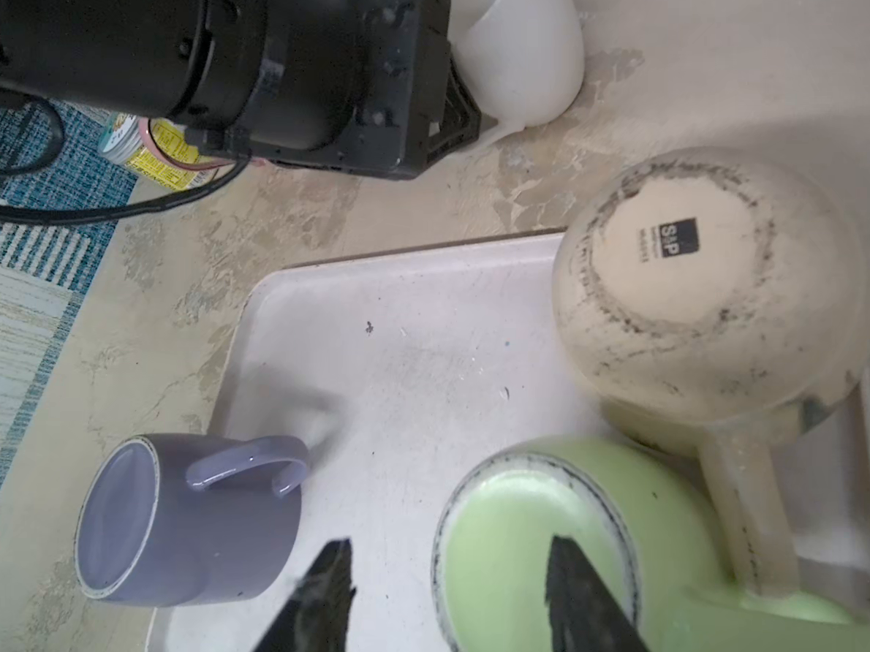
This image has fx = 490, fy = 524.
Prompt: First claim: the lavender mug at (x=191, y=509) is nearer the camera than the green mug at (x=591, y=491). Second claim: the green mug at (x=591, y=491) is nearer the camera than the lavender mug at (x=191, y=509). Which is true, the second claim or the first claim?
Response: the second claim

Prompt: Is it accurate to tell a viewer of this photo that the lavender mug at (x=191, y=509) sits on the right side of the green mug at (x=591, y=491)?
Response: no

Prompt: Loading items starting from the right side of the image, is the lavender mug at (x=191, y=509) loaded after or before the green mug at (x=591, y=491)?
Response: after

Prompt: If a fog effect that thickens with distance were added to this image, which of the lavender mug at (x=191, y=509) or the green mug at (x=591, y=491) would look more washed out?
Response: the lavender mug

